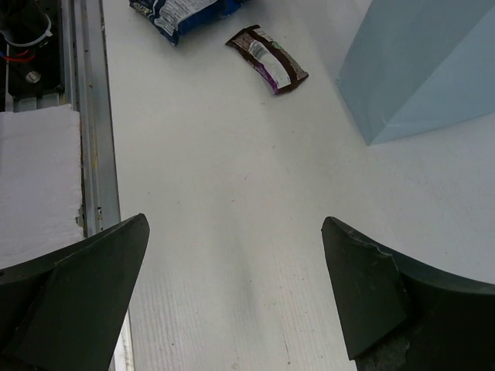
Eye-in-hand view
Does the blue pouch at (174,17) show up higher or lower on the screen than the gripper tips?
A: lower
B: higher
B
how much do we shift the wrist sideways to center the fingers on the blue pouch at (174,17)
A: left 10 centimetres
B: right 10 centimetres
A
